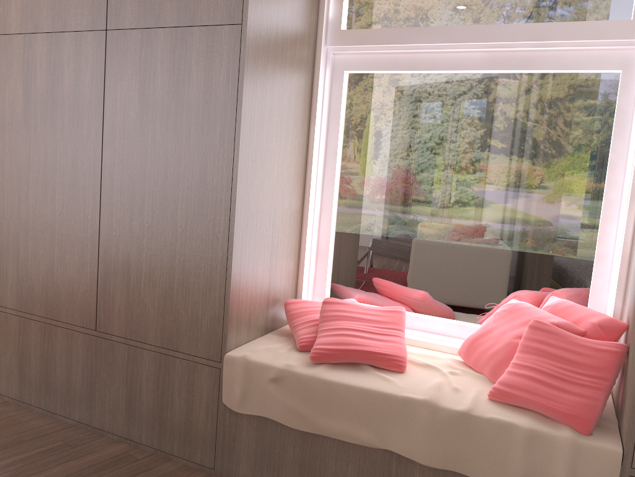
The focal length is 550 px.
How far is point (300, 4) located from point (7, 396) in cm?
239

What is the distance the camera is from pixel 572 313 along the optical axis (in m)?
2.09

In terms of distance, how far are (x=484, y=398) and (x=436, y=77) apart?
140 centimetres

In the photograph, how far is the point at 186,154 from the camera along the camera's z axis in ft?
7.26

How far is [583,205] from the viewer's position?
227 centimetres

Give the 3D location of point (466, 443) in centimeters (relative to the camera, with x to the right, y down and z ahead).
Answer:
(49, 67, 181)

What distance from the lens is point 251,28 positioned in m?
2.08

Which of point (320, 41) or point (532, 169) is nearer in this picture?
point (532, 169)

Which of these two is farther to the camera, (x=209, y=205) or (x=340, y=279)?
(x=340, y=279)

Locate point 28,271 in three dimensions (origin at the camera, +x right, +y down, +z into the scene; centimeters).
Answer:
(-139, 16, 265)

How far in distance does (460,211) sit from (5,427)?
7.55ft

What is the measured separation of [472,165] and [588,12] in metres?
0.74

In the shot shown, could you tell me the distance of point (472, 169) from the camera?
245cm

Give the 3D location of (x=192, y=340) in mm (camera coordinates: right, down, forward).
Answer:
(-515, 418, 2268)

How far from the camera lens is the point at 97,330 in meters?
2.49

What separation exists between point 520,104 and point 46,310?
7.74 ft

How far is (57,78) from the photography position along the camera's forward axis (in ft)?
8.13

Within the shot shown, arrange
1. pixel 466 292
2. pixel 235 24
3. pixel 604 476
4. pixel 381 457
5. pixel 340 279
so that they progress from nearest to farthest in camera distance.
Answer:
pixel 604 476 → pixel 381 457 → pixel 235 24 → pixel 466 292 → pixel 340 279

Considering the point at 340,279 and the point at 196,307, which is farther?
the point at 340,279

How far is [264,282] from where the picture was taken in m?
2.42

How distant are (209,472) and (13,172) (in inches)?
66.0

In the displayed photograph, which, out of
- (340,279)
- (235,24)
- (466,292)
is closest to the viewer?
(235,24)

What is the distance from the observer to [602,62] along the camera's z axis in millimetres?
2192
